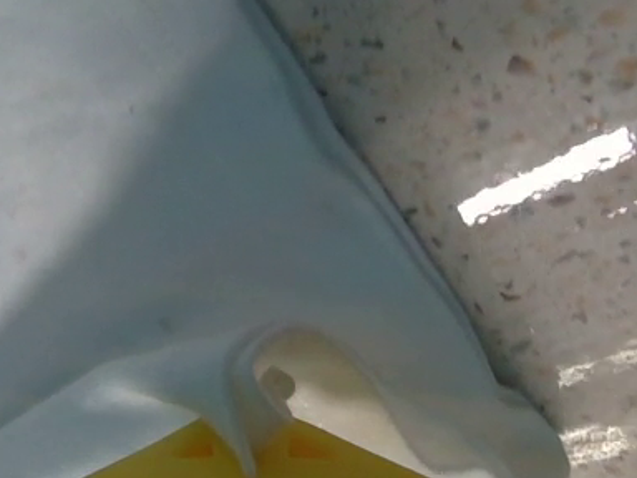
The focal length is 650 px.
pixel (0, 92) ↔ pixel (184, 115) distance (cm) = 4
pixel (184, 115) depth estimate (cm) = 11
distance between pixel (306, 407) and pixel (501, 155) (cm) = 7
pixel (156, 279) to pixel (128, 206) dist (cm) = 2
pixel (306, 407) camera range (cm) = 15
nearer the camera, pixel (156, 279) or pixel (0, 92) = pixel (0, 92)
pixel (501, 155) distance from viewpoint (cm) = 11
